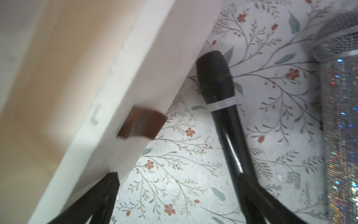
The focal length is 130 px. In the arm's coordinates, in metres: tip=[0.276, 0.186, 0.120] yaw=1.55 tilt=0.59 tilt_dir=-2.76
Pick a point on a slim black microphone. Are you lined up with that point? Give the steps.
Slim black microphone: pixel (222, 96)
Spot straight below the gripper: (195, 149)
Error right in the picture: about 0.039 m
Error up in the picture: about 0.071 m
Picture right, in the arm's axes = (cos(yaw), sin(yaw)) = (cos(1.55), sin(1.55)) = (0.021, 1.000)
Picture up, in the arm's axes = (-sin(yaw), cos(yaw)) = (-1.000, 0.021)
Move = error right * picture right + error up * picture up = 0.039 * (0.021, 1.000) + 0.071 * (-1.000, 0.021) = (-0.070, 0.040) m
Goal = tip + move = (0.276, 0.186) + (-0.070, 0.040) = (0.206, 0.226) m
Length of the move = sqrt((-0.070)^2 + 0.040^2) = 0.081 m
Lined up (within 0.02 m)? 0.081 >= 0.02, so no
